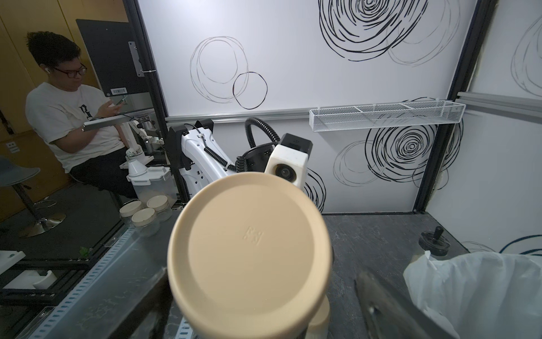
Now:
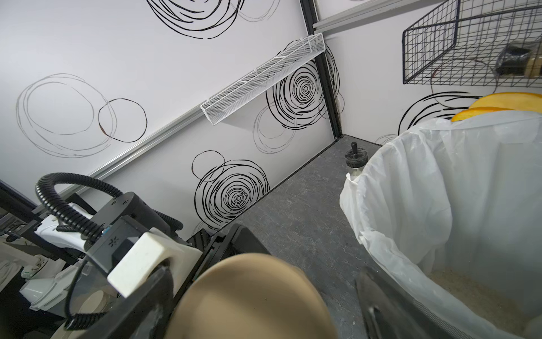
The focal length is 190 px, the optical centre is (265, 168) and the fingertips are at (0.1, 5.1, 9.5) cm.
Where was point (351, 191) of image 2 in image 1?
[427, 268]
